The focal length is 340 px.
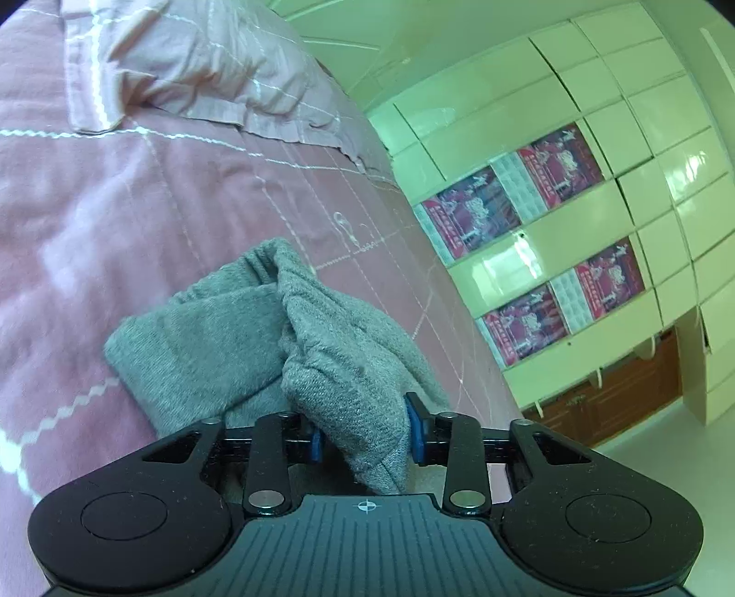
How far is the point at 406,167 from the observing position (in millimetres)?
1838

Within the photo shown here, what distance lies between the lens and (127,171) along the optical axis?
0.506ft

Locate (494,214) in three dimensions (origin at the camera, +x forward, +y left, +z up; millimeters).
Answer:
(1810, -743, 569)

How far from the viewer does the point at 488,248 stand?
6.196ft

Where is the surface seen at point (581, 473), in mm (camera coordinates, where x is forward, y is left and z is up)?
(61, -49, -35)

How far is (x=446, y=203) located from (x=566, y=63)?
117.5 cm

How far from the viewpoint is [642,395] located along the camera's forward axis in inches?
92.29

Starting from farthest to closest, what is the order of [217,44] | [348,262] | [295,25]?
[295,25] > [348,262] > [217,44]

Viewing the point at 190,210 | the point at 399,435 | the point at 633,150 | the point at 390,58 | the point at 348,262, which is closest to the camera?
the point at 399,435

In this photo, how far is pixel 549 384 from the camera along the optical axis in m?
2.087

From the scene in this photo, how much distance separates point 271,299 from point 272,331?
16mm

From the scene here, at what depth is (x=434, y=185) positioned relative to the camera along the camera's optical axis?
1.837 meters

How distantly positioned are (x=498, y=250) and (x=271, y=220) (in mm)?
1830

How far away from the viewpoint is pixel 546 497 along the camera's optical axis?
0.184 ft

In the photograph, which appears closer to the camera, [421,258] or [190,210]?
[190,210]

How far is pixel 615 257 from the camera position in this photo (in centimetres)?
168.2

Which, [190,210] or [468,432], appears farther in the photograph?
[190,210]

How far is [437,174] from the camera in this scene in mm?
1812

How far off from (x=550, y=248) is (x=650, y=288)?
0.793 meters

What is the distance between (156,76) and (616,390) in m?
3.323

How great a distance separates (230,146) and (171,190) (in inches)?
5.10

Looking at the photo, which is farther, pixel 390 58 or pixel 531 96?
pixel 531 96

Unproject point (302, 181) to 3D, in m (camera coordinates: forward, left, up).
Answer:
(0.426, 0.078, 0.174)
